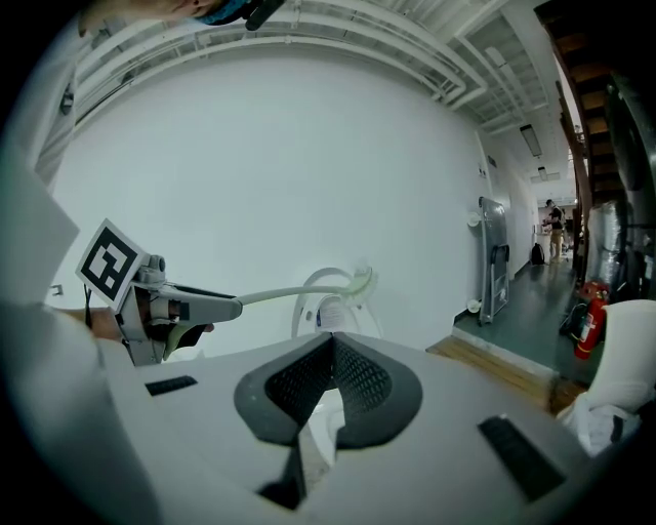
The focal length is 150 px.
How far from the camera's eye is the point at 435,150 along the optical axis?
977 mm

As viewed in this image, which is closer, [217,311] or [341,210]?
[217,311]

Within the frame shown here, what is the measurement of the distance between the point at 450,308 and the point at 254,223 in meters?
1.57

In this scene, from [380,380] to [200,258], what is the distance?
32.57 inches

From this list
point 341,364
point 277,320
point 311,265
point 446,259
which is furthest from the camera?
point 446,259

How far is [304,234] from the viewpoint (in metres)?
0.73

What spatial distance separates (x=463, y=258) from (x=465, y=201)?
0.54 meters

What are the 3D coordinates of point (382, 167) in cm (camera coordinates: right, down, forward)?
(32.0, -56.2, 84.2)

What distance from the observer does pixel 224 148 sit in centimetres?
58.9

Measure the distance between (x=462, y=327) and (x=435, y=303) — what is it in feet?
1.63

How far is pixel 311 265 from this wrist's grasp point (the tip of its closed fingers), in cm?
65.1

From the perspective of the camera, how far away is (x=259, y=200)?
2.176ft

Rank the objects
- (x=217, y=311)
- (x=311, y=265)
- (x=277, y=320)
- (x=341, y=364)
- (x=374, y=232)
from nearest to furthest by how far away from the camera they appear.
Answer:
(x=341, y=364) < (x=217, y=311) < (x=277, y=320) < (x=311, y=265) < (x=374, y=232)

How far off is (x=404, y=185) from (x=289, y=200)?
72.9cm

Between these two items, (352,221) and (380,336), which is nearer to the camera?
(380,336)

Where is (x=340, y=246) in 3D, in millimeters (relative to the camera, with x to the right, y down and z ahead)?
(52, -65, 791)

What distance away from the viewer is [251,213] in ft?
2.15

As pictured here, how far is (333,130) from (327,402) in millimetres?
1398

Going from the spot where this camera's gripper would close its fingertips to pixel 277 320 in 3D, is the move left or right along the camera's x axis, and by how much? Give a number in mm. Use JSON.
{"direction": "left", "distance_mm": 235}

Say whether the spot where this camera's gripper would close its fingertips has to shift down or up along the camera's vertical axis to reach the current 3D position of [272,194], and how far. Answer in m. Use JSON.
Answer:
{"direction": "up", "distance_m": 0.362}

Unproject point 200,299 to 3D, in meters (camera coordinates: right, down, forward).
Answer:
(-0.142, 0.044, 0.136)

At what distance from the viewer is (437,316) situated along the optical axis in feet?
3.49

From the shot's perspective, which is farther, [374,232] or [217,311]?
[374,232]

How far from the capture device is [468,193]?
112.6cm

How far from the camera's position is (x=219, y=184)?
0.60m

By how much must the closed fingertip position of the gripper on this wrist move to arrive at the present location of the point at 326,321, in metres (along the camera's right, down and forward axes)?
(-0.013, 0.243, 0.597)

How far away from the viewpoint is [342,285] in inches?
29.39
